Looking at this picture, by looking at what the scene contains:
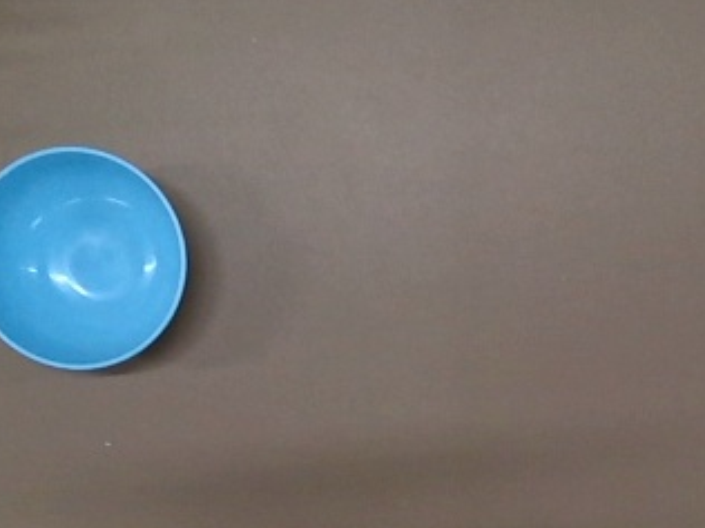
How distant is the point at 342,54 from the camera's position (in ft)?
1.92

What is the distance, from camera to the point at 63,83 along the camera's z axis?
58.9cm

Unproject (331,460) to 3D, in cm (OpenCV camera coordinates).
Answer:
(-1.4, 13.4, 57.8)

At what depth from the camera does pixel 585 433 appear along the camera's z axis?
0.57 m

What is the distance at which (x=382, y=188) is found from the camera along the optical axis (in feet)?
1.91

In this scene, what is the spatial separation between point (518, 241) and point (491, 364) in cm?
8.4

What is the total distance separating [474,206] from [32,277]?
0.29 metres

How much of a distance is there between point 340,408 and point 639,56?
0.30 meters

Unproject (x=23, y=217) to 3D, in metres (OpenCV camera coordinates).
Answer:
(-0.206, -0.027, 0.562)

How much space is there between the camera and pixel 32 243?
1.863ft

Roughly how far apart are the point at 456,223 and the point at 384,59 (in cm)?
11.6

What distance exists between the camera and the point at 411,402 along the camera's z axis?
1.895ft

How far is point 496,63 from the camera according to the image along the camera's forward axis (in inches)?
22.85

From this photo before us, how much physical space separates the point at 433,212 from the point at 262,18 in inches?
6.55

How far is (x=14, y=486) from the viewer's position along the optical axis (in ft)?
1.92

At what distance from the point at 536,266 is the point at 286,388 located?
0.19 meters

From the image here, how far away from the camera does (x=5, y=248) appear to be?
559mm

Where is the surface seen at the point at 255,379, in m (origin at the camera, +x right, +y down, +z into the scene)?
(-0.065, 0.079, 0.581)
